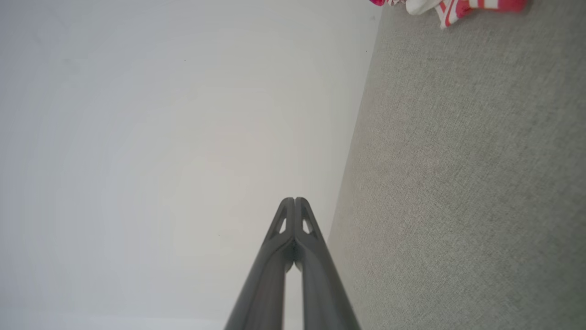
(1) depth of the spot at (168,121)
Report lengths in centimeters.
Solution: That's 53.5 cm.
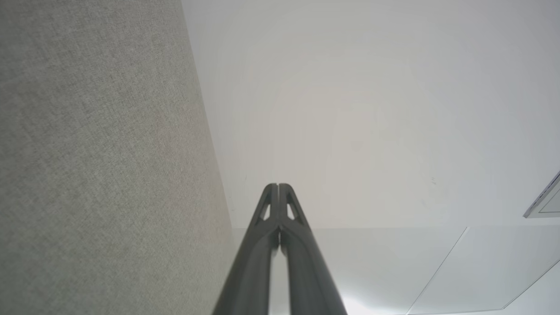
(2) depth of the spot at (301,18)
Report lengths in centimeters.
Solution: That's 44.8 cm.
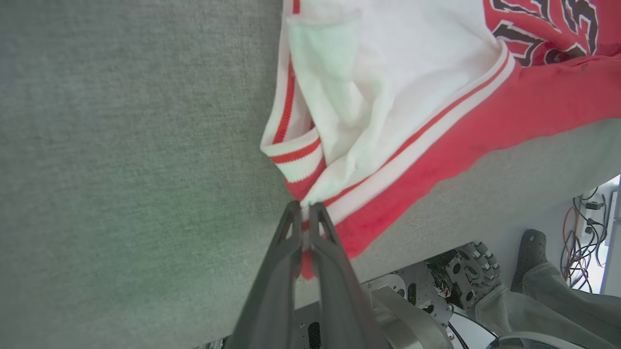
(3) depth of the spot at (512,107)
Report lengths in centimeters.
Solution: That's 17.3 cm.
